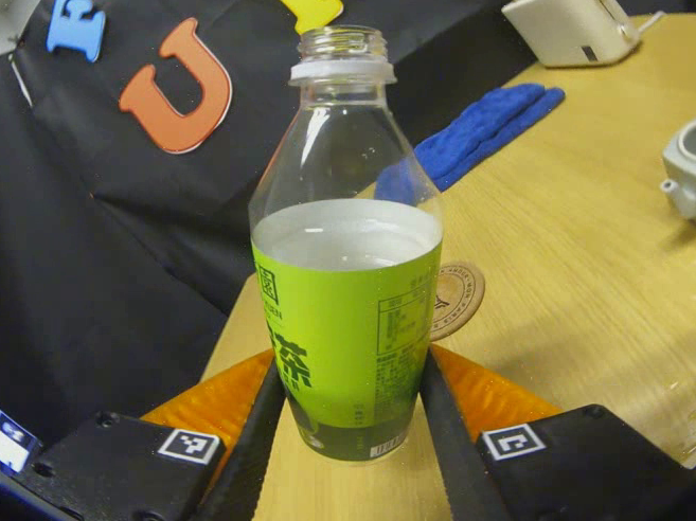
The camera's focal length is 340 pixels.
Exceeds 0.03 m in width: the bottle near (345, 211)?
=> yes
I'd like to know which is nearer the camera: the round coaster near (459, 274) or the bottle near (345, 211).
=> the bottle
